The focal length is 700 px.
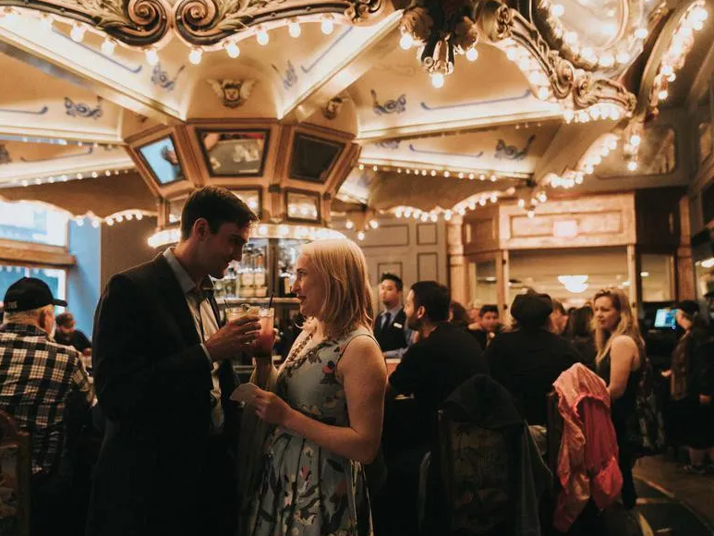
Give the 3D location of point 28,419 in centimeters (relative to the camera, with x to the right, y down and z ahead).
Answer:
(-143, 65, 306)

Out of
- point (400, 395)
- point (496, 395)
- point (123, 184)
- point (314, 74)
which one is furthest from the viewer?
point (123, 184)

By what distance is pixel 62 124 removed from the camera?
223 inches

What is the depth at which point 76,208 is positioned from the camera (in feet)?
26.2

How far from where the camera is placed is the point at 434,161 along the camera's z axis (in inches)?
289

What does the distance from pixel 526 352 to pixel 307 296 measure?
241cm

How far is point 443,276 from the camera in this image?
38.6 feet

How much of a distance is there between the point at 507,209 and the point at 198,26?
8424mm

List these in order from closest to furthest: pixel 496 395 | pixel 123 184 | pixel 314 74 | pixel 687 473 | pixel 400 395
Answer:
pixel 496 395, pixel 400 395, pixel 314 74, pixel 687 473, pixel 123 184

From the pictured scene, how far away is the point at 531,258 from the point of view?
12.1 m

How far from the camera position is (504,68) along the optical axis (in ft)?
17.6

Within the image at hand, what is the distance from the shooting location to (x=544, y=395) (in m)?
4.15

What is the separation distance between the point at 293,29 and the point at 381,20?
1.45 ft

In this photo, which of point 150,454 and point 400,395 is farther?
point 400,395

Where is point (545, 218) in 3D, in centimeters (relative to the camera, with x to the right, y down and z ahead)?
(298, -78, 1113)

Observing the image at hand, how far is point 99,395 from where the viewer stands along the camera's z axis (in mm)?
1881

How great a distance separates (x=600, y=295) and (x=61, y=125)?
4.32 m

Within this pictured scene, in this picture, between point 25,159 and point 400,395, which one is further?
point 25,159

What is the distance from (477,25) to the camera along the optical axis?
3611 millimetres

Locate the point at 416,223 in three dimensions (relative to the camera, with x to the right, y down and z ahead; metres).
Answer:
(1.00, -0.75, 11.87)

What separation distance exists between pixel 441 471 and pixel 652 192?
360 inches

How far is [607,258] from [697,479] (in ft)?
19.7
